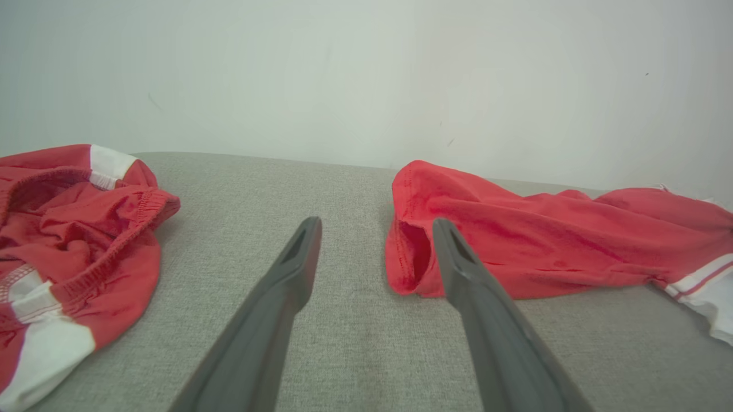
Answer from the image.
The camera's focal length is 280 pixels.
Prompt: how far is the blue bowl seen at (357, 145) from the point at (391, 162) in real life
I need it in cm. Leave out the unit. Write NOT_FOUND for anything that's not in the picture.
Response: NOT_FOUND

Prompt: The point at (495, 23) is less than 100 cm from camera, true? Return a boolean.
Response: True

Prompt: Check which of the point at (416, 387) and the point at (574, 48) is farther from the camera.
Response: point at (574, 48)

